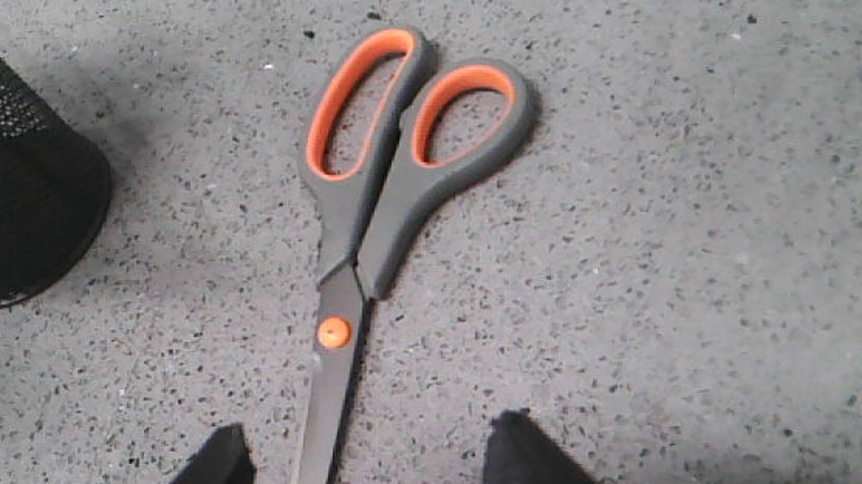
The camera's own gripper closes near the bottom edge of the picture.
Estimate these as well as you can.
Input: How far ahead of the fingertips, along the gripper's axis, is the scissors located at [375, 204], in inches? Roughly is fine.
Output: About 6 inches.
